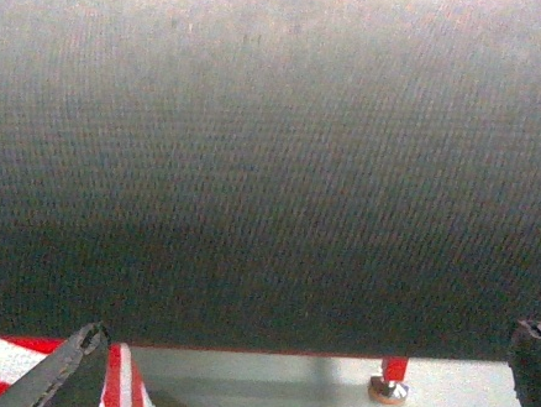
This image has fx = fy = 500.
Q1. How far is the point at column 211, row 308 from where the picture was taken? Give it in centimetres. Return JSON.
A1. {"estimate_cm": 13.2}

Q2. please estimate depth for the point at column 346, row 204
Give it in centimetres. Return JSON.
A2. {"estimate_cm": 12.3}

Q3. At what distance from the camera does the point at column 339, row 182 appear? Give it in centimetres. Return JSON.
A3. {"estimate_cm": 12.3}

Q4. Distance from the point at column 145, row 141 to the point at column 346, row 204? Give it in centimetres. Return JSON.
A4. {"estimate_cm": 5.3}

